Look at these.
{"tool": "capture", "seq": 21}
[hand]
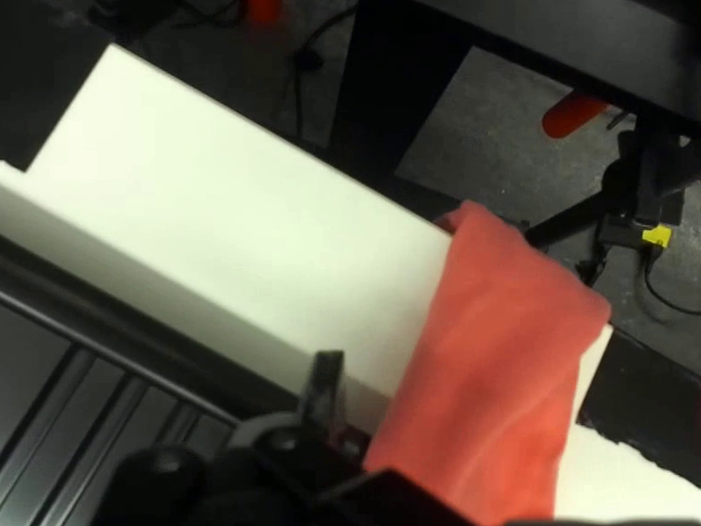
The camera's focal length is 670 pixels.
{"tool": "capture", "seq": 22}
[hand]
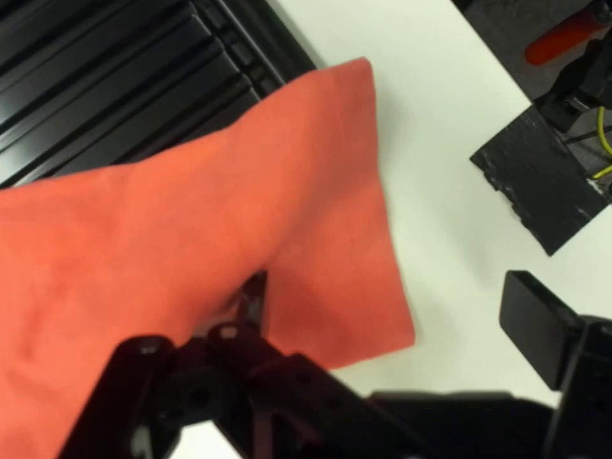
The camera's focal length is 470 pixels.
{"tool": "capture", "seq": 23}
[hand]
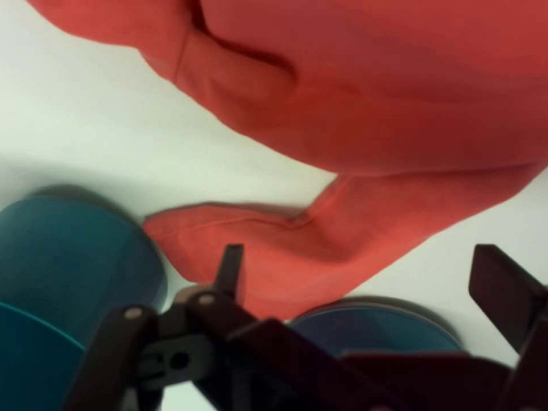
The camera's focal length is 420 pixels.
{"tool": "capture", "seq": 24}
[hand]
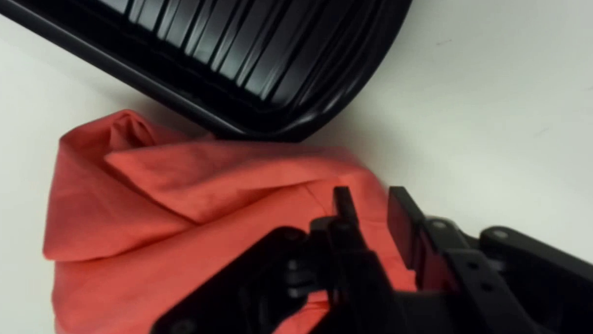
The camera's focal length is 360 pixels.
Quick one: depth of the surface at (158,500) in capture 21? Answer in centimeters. Somewhere near 10.0 centimeters.
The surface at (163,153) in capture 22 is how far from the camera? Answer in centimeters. It's roughly 17.0 centimeters from the lens.
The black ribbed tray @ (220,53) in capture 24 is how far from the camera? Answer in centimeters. Roughly 21.5 centimeters from the viewpoint.
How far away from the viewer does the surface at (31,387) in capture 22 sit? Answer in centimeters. Its depth is about 14.5 centimeters.
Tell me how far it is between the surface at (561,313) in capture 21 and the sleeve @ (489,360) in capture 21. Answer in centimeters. Close to 2.9 centimeters.
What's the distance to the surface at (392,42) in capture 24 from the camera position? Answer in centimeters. Depth: 19.0 centimeters.
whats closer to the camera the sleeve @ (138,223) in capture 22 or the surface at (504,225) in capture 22 The sleeve @ (138,223) in capture 22 is in front.
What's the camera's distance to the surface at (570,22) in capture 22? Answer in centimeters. Its depth is about 34.7 centimeters.
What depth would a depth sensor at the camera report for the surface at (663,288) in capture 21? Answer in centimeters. Roughly 105.1 centimeters from the viewpoint.
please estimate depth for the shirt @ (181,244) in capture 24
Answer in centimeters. The depth is 20.0 centimeters.
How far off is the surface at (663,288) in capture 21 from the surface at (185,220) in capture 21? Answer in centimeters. My estimate is 100.8 centimeters.
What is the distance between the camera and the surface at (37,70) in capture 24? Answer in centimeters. 22.8 centimeters.
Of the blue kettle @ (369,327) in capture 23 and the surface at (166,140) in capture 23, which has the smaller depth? The nearer one is the surface at (166,140) in capture 23.
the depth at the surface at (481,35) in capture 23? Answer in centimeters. Close to 14.4 centimeters.
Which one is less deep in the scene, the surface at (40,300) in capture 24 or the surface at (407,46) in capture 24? Closer: the surface at (407,46) in capture 24
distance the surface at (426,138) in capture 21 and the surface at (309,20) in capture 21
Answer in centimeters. It's about 26.4 centimeters.
